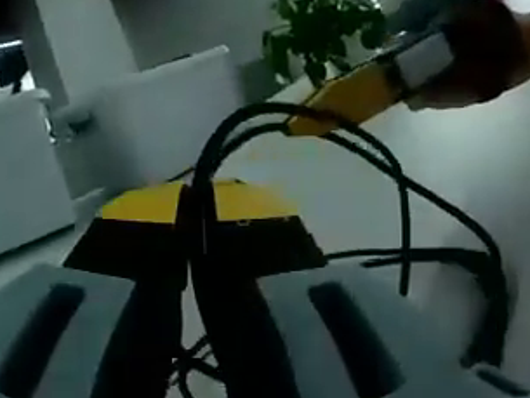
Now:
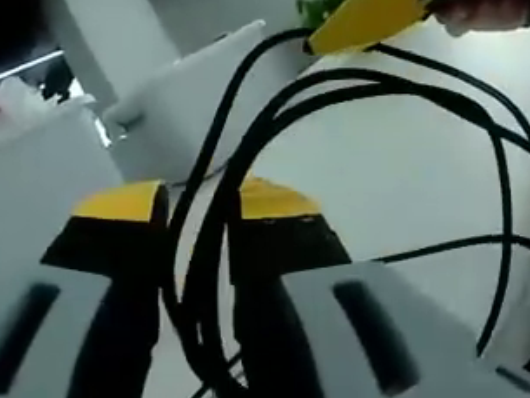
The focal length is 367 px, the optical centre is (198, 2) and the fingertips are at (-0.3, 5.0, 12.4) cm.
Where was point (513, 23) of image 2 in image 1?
[469, 101]
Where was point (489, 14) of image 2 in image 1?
[449, 97]
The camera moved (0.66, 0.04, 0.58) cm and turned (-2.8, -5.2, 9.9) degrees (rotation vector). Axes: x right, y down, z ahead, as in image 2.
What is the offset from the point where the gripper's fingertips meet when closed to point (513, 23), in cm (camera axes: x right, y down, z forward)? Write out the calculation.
In image 1: (469, 101)
Lens distortion: too large to triangulate
Estimated depth ≈ 16.0 cm
Right of the camera ≈ 19.0 cm
Down from the camera ≈ 1.2 cm
From the fingertips = (right, down, depth) − fingertips = (19.0, 1.2, 16.0) − (-0.3, 5.0, 12.4) = (19.3, -3.8, 3.6) cm
Between the fingers? no
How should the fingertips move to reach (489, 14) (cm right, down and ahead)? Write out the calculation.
In image 1: (449, 97)
Lens distortion: too large to triangulate
Estimated depth ≈ 15.9 cm
Right of the camera ≈ 16.4 cm
Down from the camera ≈ 0.7 cm
From the fingertips = (right, down, depth) − fingertips = (16.4, 0.7, 15.9) − (-0.3, 5.0, 12.4) = (16.7, -4.3, 3.5) cm
Between the fingers? no
